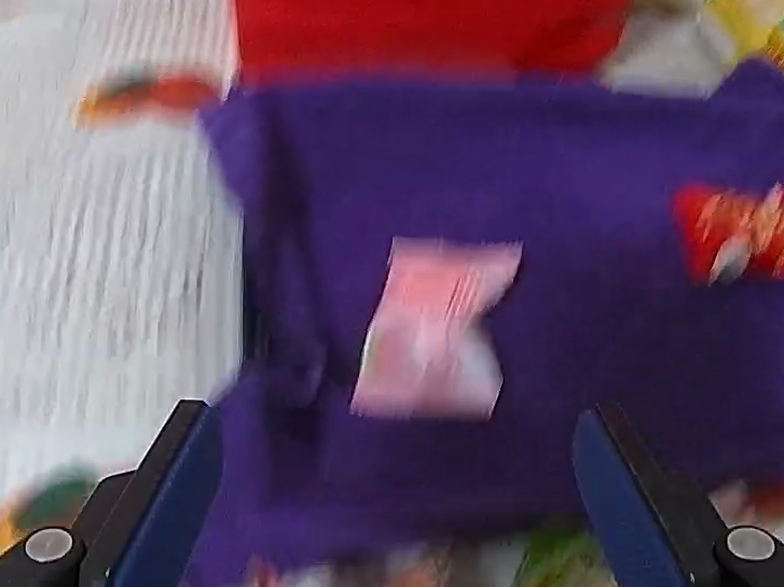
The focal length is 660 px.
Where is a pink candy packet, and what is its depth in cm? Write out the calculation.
Pixel: (438, 331)
Edges: (371, 320), (487, 337)
Size in pixels = sqrt((487 - 371)^2 + (337 - 320)^2) = 117 px
True size ≈ 4.5 cm
Distance = focal length * true size / size in pixels = 660 * 4.5 / 117 = 25.4 cm
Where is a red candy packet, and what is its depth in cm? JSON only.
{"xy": [745, 234], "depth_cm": 29.5}
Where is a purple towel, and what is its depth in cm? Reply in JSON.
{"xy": [573, 164], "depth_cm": 33.3}
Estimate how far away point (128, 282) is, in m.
0.268
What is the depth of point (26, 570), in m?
0.065
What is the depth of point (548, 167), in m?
0.330
